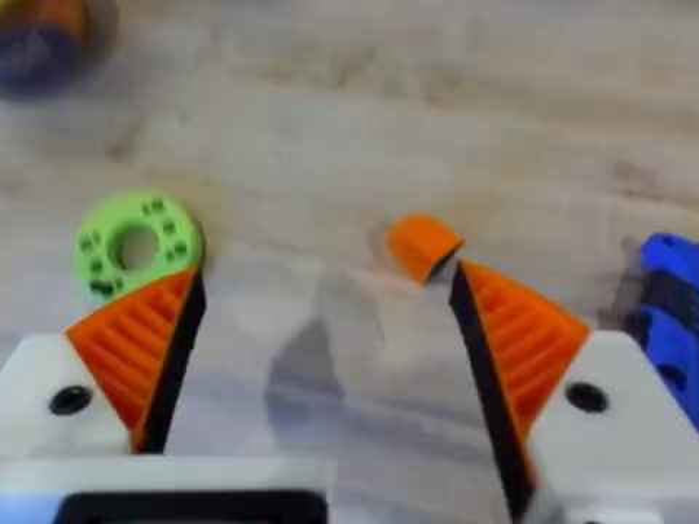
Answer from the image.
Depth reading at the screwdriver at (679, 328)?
~328 millimetres

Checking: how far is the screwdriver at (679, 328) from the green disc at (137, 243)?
~359 millimetres

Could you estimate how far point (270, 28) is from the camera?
~429 millimetres

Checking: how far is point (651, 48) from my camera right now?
~414 millimetres

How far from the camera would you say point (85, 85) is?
~421 millimetres

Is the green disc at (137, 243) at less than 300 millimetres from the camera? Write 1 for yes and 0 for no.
0

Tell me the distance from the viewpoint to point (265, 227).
~387 millimetres

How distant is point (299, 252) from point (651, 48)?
~309 millimetres

